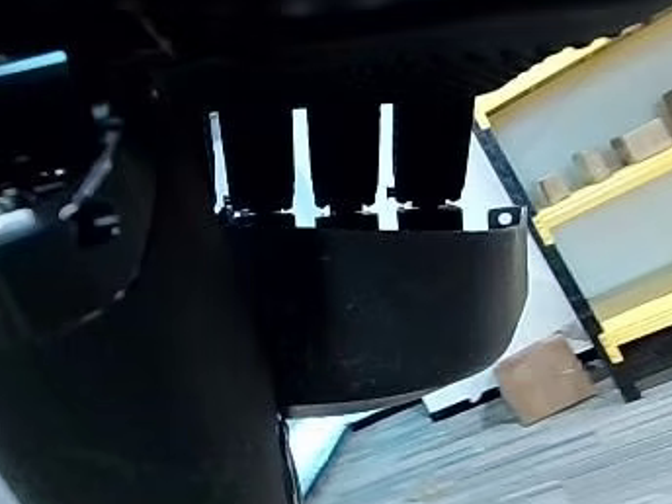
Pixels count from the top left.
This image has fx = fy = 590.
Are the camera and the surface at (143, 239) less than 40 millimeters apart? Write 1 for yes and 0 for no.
0
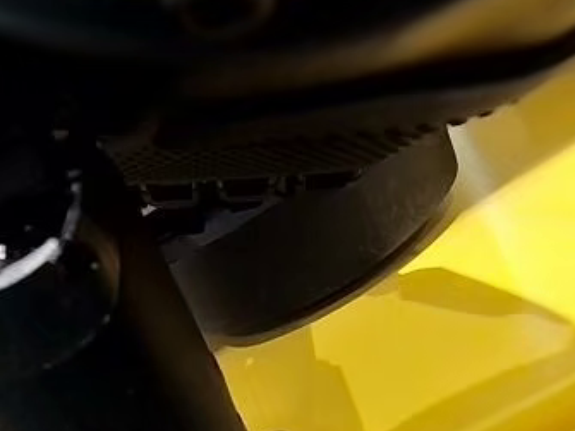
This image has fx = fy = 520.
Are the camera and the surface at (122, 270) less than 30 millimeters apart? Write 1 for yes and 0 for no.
0
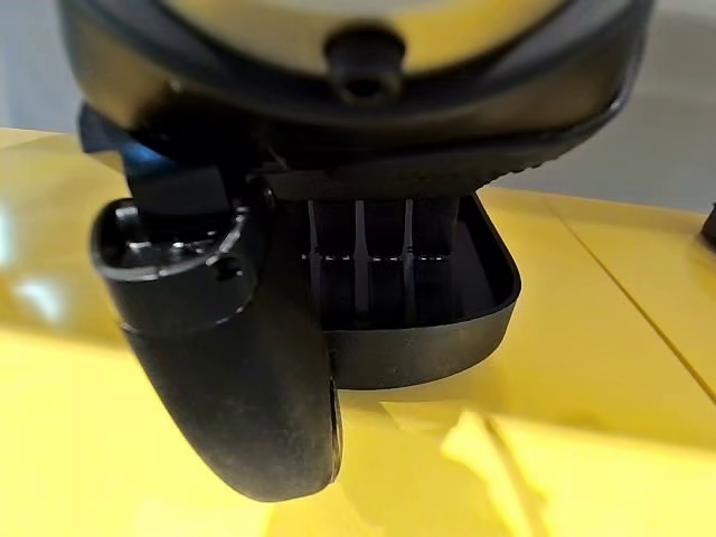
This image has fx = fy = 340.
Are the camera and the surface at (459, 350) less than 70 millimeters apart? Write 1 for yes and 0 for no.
0
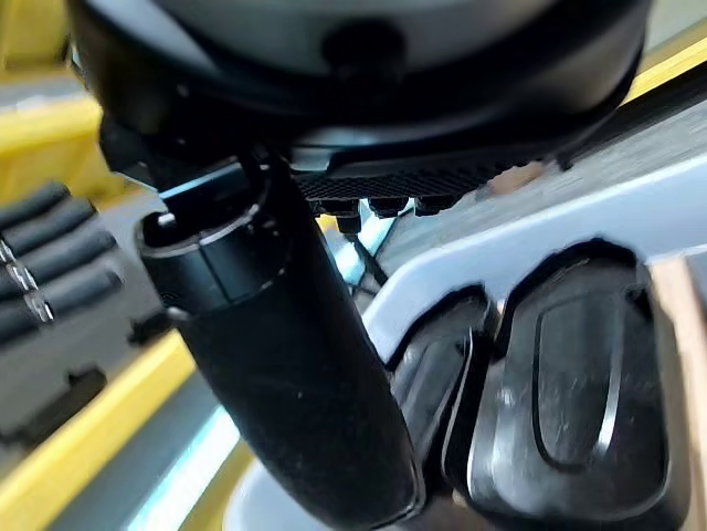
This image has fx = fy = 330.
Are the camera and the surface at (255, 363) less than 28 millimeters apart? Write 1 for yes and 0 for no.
0
